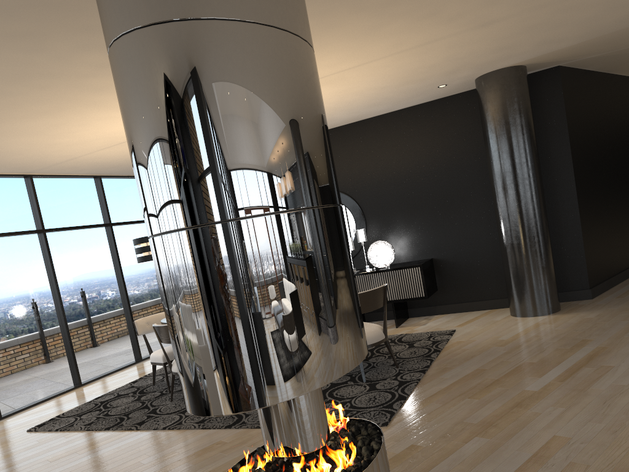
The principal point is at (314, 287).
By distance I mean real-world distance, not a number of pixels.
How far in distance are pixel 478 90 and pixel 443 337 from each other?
2.78 m

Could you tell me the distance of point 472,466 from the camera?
294 cm

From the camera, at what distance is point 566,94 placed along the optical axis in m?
6.27

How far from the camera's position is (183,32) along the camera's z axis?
62.2 inches

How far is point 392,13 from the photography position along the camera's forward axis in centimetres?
365

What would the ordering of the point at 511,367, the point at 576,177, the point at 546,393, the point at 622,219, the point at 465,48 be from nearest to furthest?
the point at 546,393 → the point at 511,367 → the point at 465,48 → the point at 576,177 → the point at 622,219

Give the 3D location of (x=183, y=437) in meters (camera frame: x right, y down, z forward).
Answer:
(-1.04, 1.18, 4.29)

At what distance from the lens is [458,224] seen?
695cm

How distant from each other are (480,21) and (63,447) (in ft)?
15.9

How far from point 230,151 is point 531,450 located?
7.82 ft

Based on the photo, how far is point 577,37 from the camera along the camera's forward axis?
5150 millimetres

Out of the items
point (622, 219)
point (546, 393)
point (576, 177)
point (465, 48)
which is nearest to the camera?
point (546, 393)

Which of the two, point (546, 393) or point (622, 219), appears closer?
point (546, 393)

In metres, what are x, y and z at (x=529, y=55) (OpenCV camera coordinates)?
(2.18, -2.35, 5.49)

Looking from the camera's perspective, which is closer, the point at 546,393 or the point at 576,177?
the point at 546,393

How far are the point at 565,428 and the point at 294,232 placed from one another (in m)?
2.33

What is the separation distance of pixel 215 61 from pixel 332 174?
0.60 metres

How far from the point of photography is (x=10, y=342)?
20.6ft

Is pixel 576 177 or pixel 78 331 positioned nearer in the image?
pixel 576 177

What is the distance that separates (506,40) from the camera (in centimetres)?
480

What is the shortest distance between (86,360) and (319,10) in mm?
5565

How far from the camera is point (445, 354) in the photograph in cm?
525

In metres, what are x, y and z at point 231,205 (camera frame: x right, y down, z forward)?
(-0.25, -0.25, 1.64)
